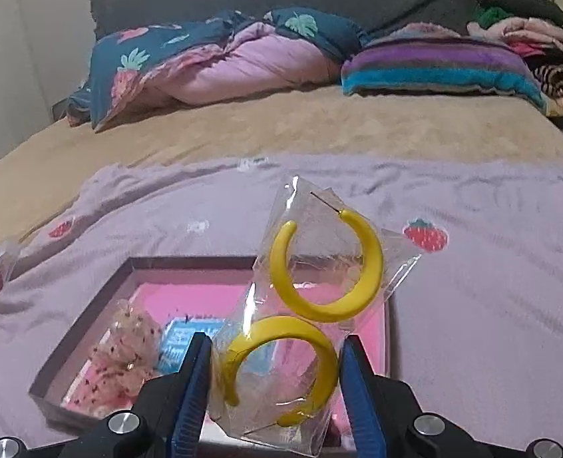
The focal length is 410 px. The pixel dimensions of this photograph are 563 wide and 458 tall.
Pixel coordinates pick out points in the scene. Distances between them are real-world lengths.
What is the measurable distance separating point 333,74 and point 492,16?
842 millimetres

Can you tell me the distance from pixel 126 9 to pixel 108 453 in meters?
2.481

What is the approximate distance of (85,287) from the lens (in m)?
0.479

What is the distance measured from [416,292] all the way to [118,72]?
1.284 meters

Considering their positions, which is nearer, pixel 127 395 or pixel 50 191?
pixel 127 395

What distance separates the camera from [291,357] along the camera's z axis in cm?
11.8

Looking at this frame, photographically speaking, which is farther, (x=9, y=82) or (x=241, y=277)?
(x=9, y=82)

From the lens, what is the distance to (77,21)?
221.9cm

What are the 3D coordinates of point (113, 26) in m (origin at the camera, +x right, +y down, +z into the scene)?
(-0.969, -1.184, 2.026)

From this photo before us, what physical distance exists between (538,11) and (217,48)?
1.349 m

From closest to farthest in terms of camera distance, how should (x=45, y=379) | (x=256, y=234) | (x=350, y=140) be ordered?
(x=45, y=379) → (x=256, y=234) → (x=350, y=140)

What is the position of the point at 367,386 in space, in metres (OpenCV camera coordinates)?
(0.021, 0.038, 0.091)

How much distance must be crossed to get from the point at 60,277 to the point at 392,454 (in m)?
0.542

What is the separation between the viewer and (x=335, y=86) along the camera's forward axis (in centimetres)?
133.0

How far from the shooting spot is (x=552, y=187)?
54.7 centimetres

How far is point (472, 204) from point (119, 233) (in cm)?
52.2

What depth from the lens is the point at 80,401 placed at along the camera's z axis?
1.084 feet

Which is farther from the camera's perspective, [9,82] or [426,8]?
[9,82]

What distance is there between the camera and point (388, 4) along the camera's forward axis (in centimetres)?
173.9

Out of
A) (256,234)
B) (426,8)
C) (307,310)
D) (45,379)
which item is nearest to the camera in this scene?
(307,310)

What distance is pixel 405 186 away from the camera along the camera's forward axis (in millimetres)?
611

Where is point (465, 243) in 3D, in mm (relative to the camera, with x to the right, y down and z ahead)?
(223, 17, 459)

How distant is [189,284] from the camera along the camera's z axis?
0.474 m
